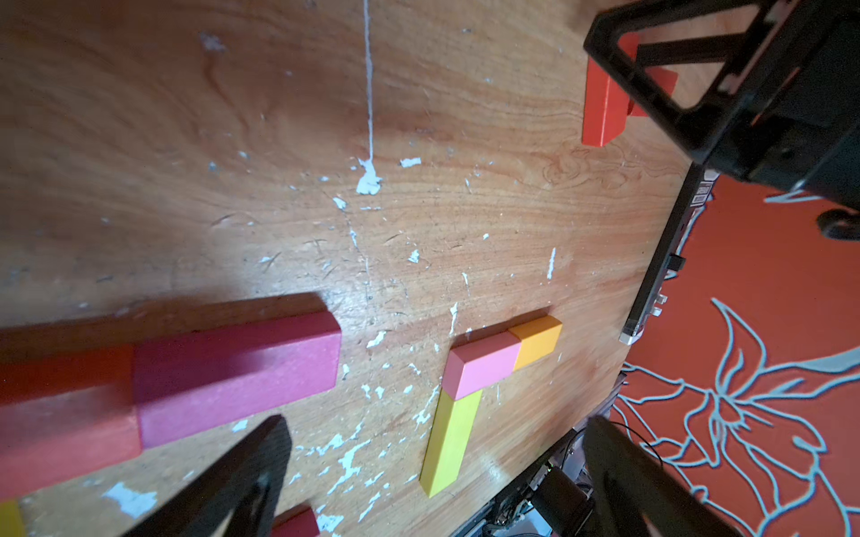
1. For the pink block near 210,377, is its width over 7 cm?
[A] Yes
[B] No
[B]
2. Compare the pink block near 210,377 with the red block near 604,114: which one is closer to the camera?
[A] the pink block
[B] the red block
[A]
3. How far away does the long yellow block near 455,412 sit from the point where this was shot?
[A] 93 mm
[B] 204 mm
[B]
